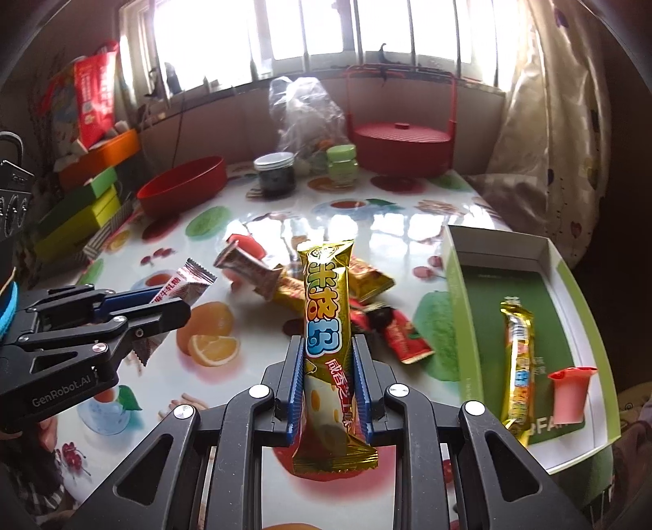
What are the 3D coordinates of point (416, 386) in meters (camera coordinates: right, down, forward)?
(0.067, 0.080, 0.164)

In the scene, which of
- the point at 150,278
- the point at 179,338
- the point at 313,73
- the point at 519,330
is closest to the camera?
the point at 519,330

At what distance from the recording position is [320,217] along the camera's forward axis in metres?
0.34

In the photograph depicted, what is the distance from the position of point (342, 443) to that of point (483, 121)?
818mm

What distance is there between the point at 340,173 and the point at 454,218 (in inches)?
8.10

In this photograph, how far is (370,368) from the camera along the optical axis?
92mm

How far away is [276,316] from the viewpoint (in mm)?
225

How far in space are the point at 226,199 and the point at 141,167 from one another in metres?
0.45

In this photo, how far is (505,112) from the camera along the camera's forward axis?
0.47m

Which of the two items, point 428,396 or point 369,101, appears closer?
point 428,396

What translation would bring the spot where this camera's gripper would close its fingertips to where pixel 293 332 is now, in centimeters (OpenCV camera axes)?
(-2.8, 1.1, 8.2)

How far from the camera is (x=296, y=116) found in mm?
411

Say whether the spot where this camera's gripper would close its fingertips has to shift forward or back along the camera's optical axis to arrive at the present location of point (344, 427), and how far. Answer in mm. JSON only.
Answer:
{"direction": "back", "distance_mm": 41}

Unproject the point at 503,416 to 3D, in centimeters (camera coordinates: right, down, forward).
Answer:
(12.3, 9.5, 11.9)

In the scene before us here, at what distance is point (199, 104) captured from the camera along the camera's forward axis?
0.51 meters

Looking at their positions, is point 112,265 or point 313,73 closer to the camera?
point 112,265

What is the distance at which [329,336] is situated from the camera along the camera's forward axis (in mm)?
108

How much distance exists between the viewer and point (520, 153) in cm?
48.5

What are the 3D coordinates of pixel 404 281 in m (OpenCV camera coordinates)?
(0.079, 0.004, 0.241)

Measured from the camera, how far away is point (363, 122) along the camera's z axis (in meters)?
0.55

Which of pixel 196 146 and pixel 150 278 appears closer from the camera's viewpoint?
pixel 150 278

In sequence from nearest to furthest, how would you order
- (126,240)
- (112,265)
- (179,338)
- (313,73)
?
(179,338), (112,265), (126,240), (313,73)

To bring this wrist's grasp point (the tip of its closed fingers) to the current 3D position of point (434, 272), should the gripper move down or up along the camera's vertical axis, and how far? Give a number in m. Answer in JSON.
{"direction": "up", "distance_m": 0.042}

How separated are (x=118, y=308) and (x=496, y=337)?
0.29 meters

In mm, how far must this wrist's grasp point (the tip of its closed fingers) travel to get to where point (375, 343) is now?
78

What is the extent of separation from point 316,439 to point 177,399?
0.492 feet

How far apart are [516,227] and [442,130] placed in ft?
1.08
